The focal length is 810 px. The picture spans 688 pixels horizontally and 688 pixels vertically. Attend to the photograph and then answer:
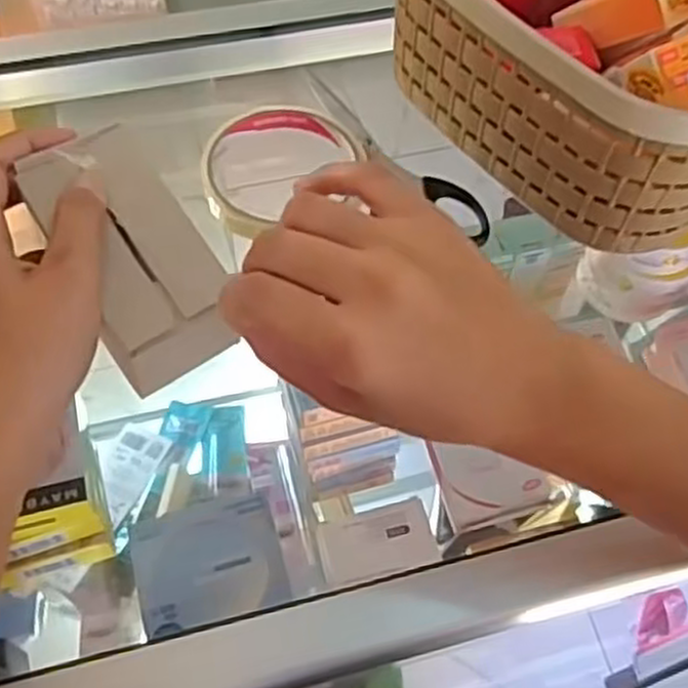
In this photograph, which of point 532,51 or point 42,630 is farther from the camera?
point 42,630

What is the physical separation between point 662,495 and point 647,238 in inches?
6.28

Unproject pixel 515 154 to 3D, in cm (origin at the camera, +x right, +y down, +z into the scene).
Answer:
(8.5, -9.4, 40.1)

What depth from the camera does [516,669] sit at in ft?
4.104

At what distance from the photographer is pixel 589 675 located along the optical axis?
1.263 metres

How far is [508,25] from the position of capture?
14.03 inches

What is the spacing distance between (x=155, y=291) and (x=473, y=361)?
13.6 centimetres

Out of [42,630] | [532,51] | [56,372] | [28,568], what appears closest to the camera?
[56,372]

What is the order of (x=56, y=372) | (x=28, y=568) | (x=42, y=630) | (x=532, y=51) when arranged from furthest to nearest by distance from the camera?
(x=42, y=630) > (x=28, y=568) > (x=532, y=51) > (x=56, y=372)

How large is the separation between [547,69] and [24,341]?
24.5 cm

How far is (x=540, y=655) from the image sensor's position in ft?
4.151

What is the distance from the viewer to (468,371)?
0.856 ft

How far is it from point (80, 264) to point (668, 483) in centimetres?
22.8

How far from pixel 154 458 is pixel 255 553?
375 mm

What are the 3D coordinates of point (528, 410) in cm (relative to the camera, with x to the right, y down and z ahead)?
(6.3, 2.3, 27.4)

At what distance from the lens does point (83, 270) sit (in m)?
0.309

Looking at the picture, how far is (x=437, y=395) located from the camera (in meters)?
0.259

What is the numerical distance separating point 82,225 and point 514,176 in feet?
0.705

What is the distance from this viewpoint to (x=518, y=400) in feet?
0.892

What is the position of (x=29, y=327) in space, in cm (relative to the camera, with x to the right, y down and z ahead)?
(-11.6, -0.6, 30.0)

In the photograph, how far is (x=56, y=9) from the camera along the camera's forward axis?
5.906 feet

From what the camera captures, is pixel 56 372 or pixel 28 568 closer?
pixel 56 372
